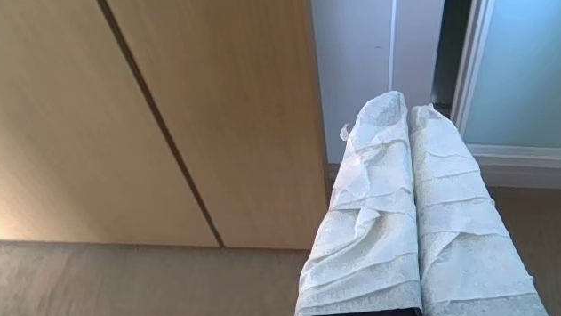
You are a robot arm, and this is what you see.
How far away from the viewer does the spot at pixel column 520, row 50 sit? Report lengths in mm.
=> 644 mm.
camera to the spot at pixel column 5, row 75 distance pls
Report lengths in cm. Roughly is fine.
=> 54 cm.
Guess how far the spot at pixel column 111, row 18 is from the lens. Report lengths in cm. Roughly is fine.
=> 46 cm.
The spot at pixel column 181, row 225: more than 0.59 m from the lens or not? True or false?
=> True.
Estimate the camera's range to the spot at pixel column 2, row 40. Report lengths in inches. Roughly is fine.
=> 20 in.
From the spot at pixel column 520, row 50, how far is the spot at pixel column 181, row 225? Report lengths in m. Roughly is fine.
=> 0.47 m.
